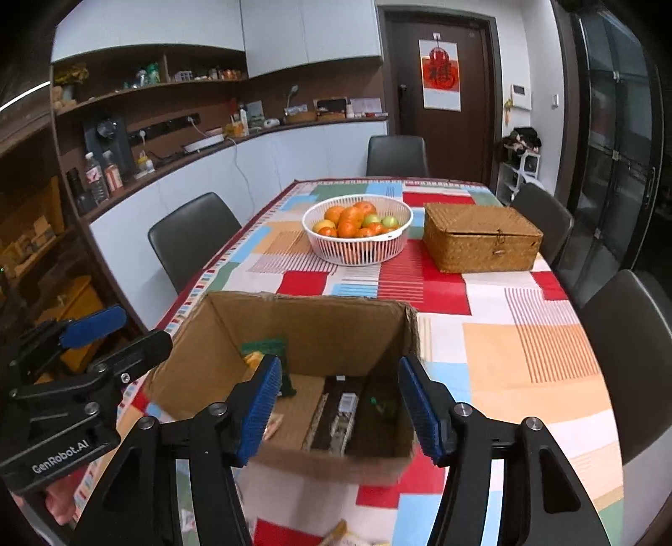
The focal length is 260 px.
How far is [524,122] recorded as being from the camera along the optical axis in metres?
1.397

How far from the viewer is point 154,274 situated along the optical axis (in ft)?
2.975

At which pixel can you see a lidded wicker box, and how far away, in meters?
(479, 239), 0.439 meters

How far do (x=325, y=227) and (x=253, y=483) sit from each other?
48.4 centimetres

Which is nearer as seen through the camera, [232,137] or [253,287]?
[253,287]

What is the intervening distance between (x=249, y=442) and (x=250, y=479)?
25.8 centimetres

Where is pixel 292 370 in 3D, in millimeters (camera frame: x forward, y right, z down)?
(343, -66, 112)

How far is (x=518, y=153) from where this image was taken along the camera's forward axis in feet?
4.564

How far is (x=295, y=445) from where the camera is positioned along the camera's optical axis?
265 millimetres

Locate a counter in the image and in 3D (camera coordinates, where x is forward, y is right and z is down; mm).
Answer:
(187, 159), at (1010, -757, -645)

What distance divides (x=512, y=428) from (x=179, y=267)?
0.923 m

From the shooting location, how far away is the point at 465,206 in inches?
21.22

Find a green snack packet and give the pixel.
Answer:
[269,348]

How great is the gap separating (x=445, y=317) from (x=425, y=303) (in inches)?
1.81

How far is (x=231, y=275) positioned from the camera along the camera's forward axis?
0.561m

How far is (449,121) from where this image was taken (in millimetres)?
1748

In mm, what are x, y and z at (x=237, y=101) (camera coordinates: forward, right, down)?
(1749, -923, -1702)

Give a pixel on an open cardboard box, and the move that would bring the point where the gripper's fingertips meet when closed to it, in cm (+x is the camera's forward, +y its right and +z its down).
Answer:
[293, 319], offset (14.2, -5.0, -0.5)

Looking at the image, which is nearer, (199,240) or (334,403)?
(334,403)

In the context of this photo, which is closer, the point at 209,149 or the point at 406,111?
the point at 209,149

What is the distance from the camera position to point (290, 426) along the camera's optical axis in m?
0.285
